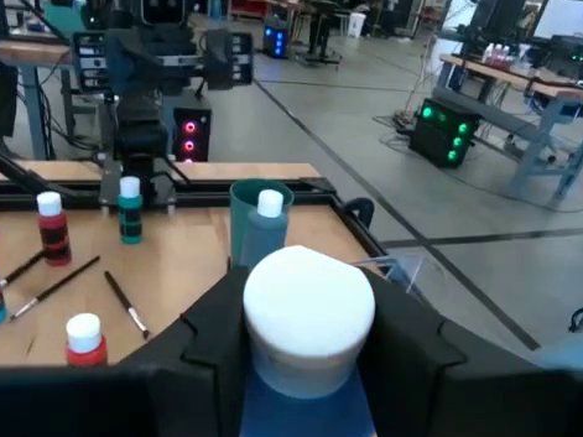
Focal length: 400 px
How far is the spot at (522, 254) from where the picture was taken, in mm?
Answer: 2485
Tell me the distance between the camera and the spot at (182, 181). In mm, please.
Answer: 742
whats closer to the camera the spot at (36, 42) or the spot at (265, 194)
Answer: spot at (265, 194)
What's the depth to the spot at (574, 242), in mm?
Answer: 2743
Less than 800 millimetres from the camera: is that where the spot at (265, 254) is? Yes or no?
Answer: yes
what depth is the spot at (58, 263) at
In mm, please.
Answer: 522
Could you tell me how far apart the spot at (58, 263) and the spot at (522, 254) really are, in mm?
Answer: 2596
